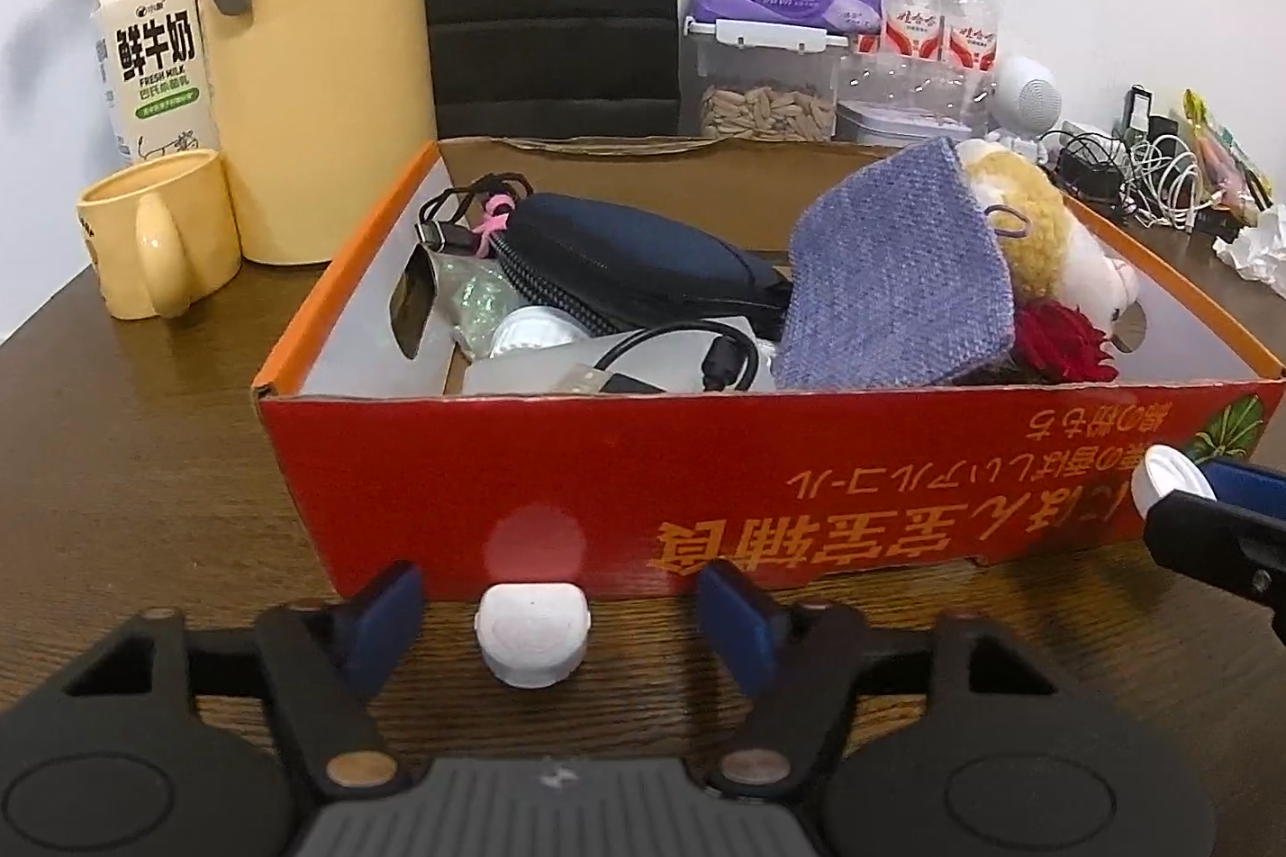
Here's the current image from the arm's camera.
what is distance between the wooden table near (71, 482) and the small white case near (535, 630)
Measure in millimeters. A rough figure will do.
208 millimetres
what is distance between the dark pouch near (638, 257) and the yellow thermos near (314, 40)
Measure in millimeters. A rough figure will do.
247 millimetres
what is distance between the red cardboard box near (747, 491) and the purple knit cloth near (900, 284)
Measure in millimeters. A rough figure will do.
86 millimetres
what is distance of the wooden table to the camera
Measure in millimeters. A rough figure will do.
222 millimetres
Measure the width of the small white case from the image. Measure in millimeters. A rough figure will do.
27 millimetres
